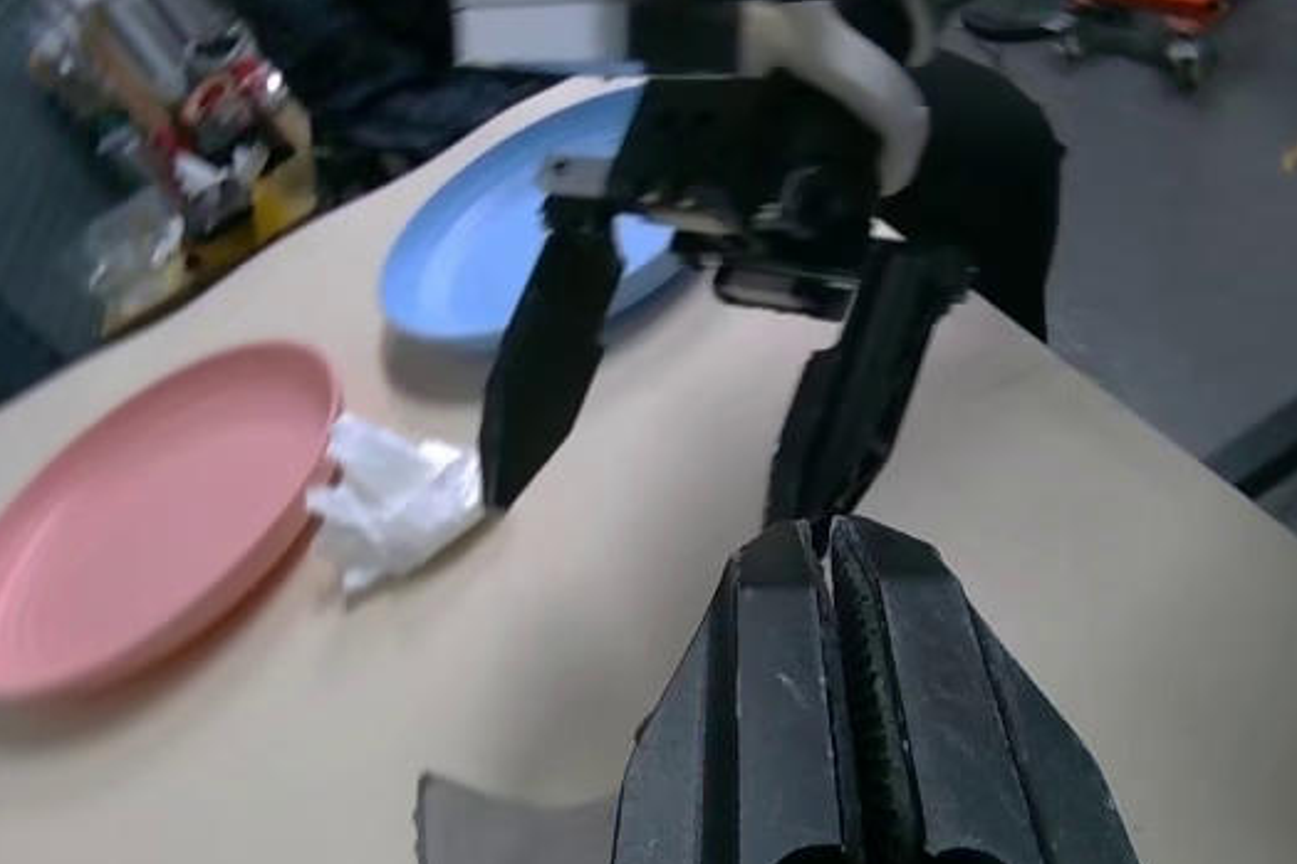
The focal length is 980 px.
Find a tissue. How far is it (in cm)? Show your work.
Pixel: (402, 501)
Edges: (306, 492), (456, 537)
Span in the image = √((456 - 306)² + (537 - 492)²) = 157 px
Physical span ≈ 6.0 cm
Depth = focal length · physical span / span in the image = 980 · 6.0 / 157 = 37.5 cm
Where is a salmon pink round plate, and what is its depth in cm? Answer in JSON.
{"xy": [159, 518], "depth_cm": 44.6}
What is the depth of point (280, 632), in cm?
36.5
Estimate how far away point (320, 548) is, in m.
0.36
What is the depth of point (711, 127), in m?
0.20
